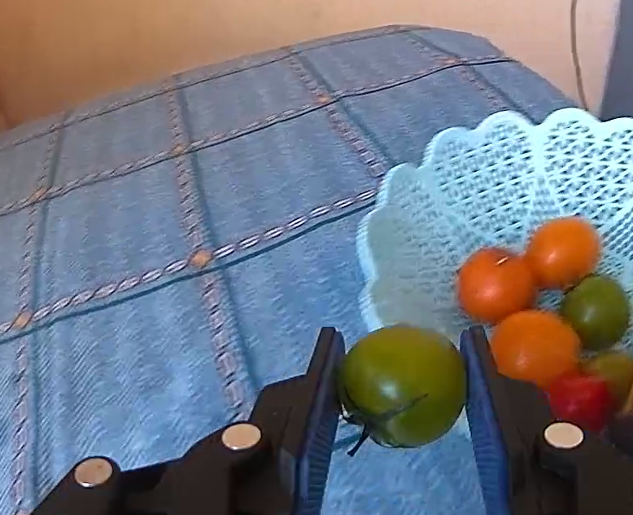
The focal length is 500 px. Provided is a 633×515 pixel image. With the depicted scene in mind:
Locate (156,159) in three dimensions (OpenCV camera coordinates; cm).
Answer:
(-13.0, -7.5, 38.3)

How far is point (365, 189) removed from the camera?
12.56 inches

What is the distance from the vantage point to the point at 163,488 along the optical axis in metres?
0.074

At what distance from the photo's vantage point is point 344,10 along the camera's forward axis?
1053mm

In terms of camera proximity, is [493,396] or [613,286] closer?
[493,396]

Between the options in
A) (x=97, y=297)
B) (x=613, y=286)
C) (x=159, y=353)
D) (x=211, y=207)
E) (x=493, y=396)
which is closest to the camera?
(x=493, y=396)

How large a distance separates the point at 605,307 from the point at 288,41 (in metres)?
1.039

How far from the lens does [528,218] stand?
27.2cm

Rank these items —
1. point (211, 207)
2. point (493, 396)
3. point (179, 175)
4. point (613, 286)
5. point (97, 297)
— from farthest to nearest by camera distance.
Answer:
point (179, 175)
point (211, 207)
point (97, 297)
point (613, 286)
point (493, 396)

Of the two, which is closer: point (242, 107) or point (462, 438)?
point (462, 438)

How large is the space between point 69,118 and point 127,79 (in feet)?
2.112

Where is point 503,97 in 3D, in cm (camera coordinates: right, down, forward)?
(15.3, -13.3, 38.0)

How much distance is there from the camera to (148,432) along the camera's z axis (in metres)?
0.224

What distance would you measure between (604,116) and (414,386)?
1.716 meters

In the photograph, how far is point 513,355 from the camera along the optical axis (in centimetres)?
19.2

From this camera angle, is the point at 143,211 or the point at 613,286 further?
the point at 143,211

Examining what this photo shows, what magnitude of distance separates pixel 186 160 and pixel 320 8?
2.725 feet

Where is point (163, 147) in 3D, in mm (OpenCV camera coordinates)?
(-129, -88, 395)

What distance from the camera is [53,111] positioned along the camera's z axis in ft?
3.350

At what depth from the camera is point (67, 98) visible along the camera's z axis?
3.326ft

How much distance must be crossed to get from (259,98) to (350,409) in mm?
369

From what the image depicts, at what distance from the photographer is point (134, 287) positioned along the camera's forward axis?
0.290m

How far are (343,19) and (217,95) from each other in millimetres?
752
